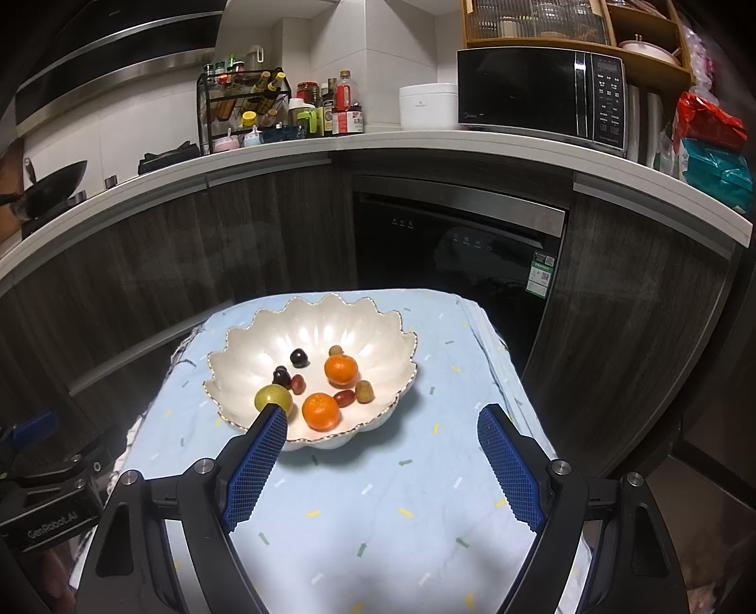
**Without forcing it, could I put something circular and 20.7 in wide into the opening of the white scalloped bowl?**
No

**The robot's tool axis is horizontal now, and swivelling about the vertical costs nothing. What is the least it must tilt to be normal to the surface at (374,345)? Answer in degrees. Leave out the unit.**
45

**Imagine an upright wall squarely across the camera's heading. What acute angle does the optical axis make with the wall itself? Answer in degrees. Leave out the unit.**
59

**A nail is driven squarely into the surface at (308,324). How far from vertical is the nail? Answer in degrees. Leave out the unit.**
45

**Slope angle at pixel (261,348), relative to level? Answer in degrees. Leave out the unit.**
47

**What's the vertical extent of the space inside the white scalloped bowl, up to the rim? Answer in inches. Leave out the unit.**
2.3

